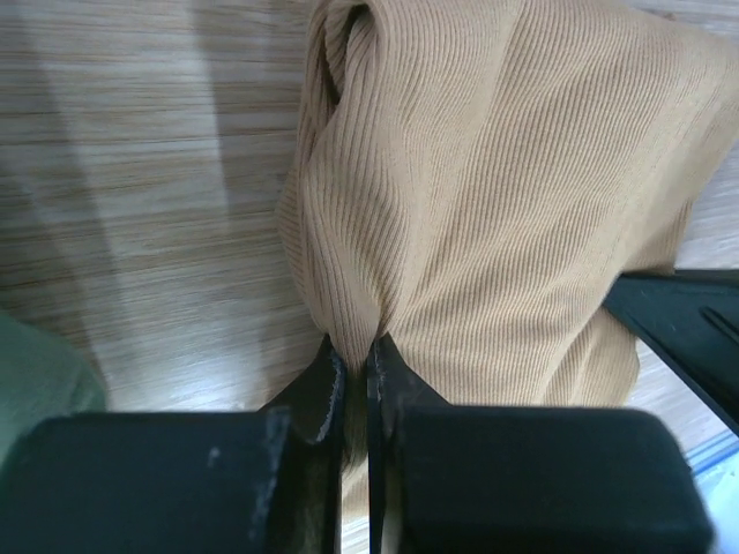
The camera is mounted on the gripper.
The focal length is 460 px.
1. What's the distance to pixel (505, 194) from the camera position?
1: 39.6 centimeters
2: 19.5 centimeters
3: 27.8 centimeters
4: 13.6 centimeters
4
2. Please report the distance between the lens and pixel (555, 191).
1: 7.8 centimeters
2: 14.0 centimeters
2
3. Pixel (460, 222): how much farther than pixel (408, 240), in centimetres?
2.0 centimeters
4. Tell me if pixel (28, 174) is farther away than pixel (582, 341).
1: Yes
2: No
2
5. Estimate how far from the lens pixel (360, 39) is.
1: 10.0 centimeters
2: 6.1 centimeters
1
